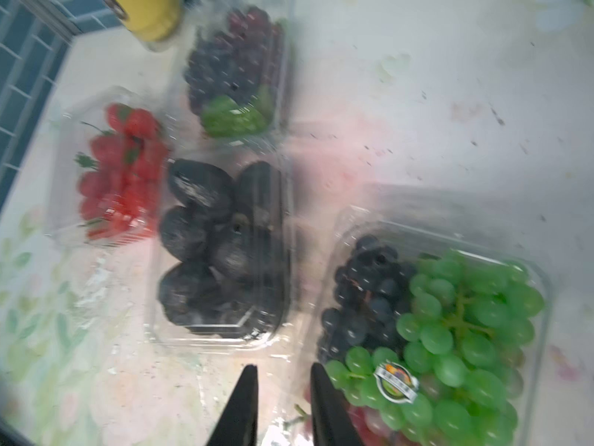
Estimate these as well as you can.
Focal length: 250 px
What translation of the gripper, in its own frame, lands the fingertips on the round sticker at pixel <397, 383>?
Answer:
7 cm right, 6 cm down, 4 cm forward.
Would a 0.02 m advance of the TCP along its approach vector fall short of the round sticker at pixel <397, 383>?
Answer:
Yes.
